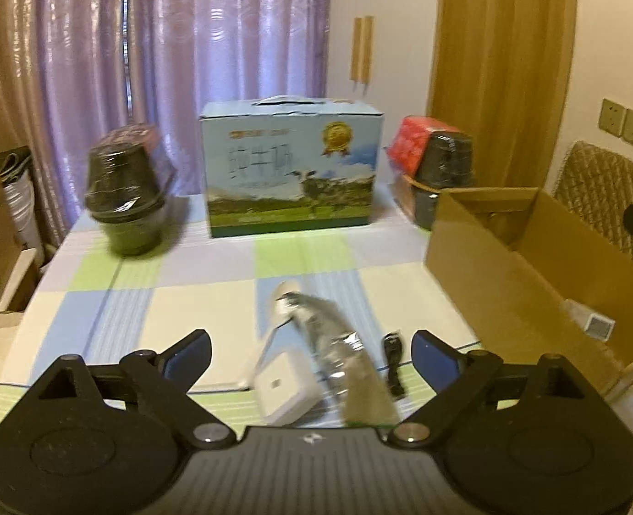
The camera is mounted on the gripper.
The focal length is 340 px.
Query: For the log: distance between the open cardboard box at column 502, row 276 and the crinkled silver foil packet at column 342, row 349 in cm?
Result: It comes to 19.5 cm.
Query: For the log: distance between the black wrapped pot at column 126, row 200 and the white charger block at column 284, row 389 in cm?
Result: It comes to 33.0 cm.
Query: For the log: distance between the blue milk carton case at column 291, row 168 and the spot at column 389, row 288 in cm?
Result: It comes to 23.0 cm.
Query: For the log: distance between the spot at column 454, row 297 and the spot at column 598, row 194 in cm?
Result: It comes to 63.7 cm.
Query: For the log: distance between the small white carton at column 596, row 324 and the spot at column 295, row 326 in cm?
Result: It comes to 38.0 cm.
Query: For the log: distance between the spot at column 307, row 31 and the spot at column 52, row 242 in cm?
Result: It comes to 143.9 cm.
Query: What's the range from the camera to the spot at column 295, row 326 in cm?
Result: It's 40.3 cm away.
Query: Estimate the camera's range to the black wrapped pot at column 126, row 200. Report lengths in cm.
Result: 41.4 cm or so.
